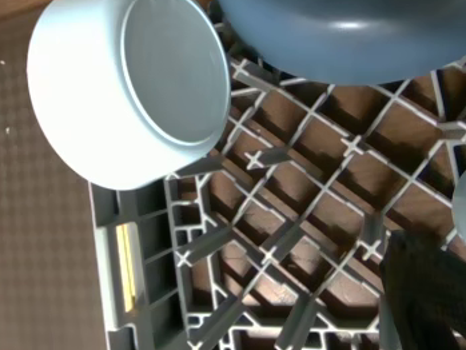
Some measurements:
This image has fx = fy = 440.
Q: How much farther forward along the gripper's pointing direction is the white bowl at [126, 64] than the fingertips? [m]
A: Roughly 0.106 m.
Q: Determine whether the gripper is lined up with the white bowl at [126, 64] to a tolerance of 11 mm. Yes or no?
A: No.
